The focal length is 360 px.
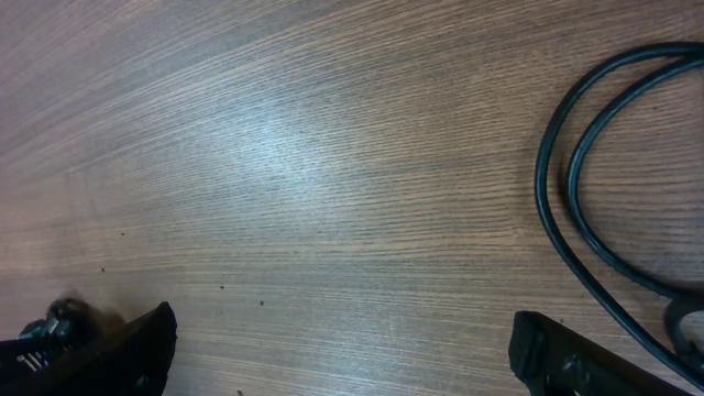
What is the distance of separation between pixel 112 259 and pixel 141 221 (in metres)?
0.063

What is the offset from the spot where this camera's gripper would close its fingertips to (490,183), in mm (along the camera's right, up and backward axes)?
(75, 42, -93)

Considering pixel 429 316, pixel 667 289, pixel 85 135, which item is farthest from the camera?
pixel 85 135

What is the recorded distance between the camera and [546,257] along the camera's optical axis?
0.182 meters

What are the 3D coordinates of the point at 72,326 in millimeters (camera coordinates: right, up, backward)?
(-279, -131, -357)

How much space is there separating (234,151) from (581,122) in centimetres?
21.2

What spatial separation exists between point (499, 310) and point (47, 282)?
1.538 feet

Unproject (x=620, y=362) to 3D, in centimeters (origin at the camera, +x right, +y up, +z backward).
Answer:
(5.1, -3.1, -6.6)

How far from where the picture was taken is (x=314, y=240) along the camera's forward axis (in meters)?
0.239

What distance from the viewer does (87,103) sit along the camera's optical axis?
320mm

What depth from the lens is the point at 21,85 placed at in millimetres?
361

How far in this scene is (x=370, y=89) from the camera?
0.681 ft

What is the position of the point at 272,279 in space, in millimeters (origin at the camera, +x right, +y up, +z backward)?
(-55, -60, -259)

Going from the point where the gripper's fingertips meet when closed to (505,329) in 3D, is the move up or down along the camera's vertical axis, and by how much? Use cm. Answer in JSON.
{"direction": "down", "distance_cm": 3.8}

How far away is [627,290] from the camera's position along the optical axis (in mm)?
169

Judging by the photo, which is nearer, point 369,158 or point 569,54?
point 569,54

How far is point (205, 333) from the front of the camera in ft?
0.980

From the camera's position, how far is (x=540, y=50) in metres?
0.169

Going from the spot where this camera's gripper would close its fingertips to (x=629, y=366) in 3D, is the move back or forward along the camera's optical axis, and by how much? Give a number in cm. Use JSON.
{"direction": "back", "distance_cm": 3.0}

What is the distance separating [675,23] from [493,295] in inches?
5.78

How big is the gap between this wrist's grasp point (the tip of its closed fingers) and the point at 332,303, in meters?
0.151

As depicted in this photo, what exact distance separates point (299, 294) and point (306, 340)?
3.5 centimetres

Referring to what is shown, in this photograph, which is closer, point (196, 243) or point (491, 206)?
point (491, 206)

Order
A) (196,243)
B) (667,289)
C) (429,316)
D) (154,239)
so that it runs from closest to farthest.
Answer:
(667,289), (429,316), (196,243), (154,239)

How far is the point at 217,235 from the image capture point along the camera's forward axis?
10.88 inches

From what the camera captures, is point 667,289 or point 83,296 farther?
point 83,296

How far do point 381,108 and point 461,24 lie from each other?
59mm
